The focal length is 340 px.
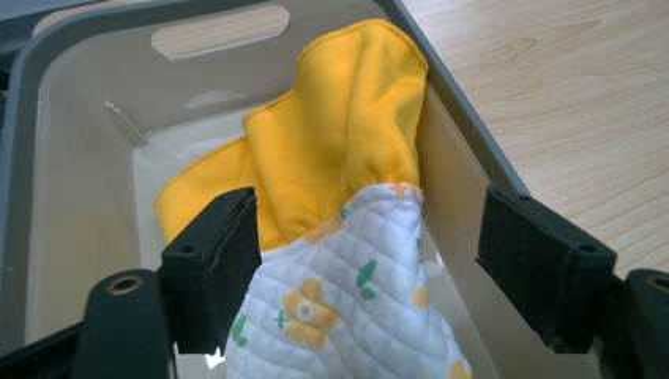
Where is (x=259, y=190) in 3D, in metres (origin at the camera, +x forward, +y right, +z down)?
(0.186, -0.040, 0.001)

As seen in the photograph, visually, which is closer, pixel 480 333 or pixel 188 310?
pixel 188 310

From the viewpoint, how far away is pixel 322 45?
0.151 metres

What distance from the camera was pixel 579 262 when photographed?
66 mm

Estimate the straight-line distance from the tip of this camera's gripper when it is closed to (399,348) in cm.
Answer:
4.8

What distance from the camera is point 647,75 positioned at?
283 mm

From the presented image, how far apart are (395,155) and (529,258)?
61 millimetres

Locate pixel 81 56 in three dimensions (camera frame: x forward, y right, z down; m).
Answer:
(0.185, -0.138, -0.073)

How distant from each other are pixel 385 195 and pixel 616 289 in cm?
7.3

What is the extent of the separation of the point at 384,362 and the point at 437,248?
0.347ft

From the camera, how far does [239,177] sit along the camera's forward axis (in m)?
0.195

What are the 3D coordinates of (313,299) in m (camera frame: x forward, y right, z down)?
(0.148, -0.009, 0.048)

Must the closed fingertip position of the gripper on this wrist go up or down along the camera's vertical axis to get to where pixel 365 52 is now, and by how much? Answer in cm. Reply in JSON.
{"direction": "up", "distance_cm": 6.5}

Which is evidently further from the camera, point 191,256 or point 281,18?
point 281,18

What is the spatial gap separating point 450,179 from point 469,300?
0.233 ft

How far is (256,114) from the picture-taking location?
0.604 ft

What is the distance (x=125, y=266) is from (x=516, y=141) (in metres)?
0.271

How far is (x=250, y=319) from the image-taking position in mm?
163

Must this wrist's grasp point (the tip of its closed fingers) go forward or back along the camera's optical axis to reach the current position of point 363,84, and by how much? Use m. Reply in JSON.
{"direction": "forward", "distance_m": 0.027}

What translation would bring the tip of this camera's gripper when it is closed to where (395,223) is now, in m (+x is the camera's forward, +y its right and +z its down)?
(0.012, 0.012, 0.006)

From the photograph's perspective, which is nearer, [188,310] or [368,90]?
[188,310]

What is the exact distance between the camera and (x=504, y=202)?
8.7 centimetres

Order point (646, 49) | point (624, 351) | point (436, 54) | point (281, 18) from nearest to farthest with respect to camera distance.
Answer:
point (624, 351) → point (436, 54) → point (281, 18) → point (646, 49)

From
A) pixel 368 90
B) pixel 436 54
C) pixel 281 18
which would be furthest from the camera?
pixel 281 18

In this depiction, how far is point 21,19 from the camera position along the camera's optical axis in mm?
1098

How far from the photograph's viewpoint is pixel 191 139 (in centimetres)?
24.5

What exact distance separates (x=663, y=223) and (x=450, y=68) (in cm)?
18.2
